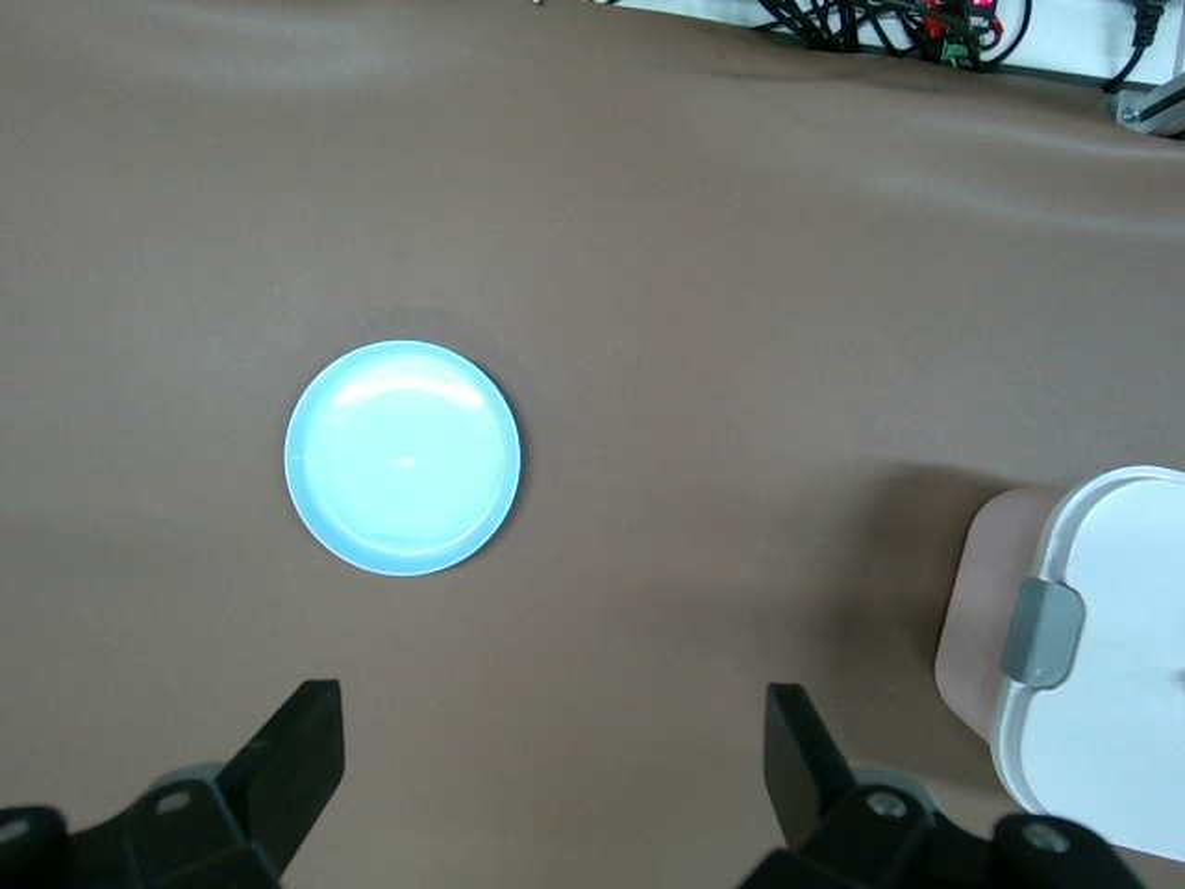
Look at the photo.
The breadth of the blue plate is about nineteen centimetres.
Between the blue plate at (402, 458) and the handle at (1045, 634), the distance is forty-six centimetres.
